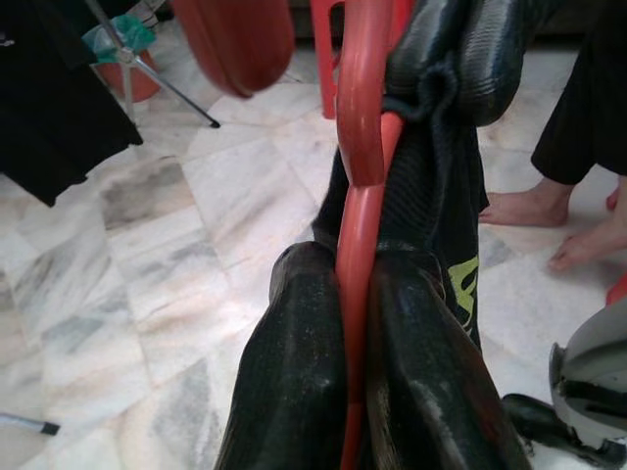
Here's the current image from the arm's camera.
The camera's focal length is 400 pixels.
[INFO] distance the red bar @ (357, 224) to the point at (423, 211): 2.6 cm
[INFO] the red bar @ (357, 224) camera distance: 7.5 cm
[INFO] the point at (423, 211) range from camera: 9.4 cm
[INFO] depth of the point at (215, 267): 108.3 cm
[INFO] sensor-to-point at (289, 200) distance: 116.4 cm
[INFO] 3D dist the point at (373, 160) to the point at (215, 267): 105.9 cm
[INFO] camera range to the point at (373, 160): 7.2 cm
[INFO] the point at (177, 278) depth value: 108.9 cm
